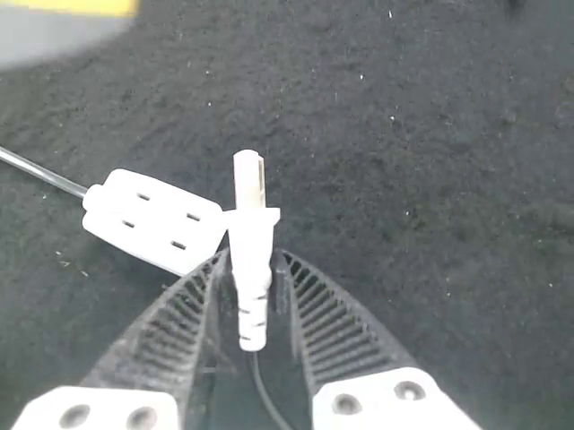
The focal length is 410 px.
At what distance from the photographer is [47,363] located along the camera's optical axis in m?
0.156

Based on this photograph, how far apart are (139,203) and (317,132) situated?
85 mm

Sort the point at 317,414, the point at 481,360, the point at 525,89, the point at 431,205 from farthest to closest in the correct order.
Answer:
the point at 525,89, the point at 431,205, the point at 481,360, the point at 317,414

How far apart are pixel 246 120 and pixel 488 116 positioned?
0.115 meters

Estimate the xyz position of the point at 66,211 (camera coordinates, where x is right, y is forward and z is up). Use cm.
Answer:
(-9.2, 17.4, -0.1)

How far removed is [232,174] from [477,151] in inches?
4.45

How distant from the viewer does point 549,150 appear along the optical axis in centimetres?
19.0

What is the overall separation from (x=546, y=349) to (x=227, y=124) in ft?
0.537

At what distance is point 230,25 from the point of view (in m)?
0.206

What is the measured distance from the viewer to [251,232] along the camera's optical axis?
11.2 centimetres

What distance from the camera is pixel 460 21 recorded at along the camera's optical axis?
212mm

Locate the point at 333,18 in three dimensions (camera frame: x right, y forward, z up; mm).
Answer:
(26, 210, 98)

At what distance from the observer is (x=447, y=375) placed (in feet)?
0.516

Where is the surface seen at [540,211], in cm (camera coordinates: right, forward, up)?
(11.4, 18.0, -0.2)

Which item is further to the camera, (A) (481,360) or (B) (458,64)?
(B) (458,64)

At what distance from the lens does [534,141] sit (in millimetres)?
191

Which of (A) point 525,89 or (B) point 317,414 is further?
(A) point 525,89

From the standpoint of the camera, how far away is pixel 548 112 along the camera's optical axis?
0.196m

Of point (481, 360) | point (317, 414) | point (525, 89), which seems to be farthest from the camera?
point (525, 89)

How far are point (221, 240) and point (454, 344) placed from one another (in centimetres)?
10.0

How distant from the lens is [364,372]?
82 mm

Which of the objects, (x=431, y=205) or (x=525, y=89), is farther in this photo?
(x=525, y=89)

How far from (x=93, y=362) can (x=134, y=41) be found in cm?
14.8
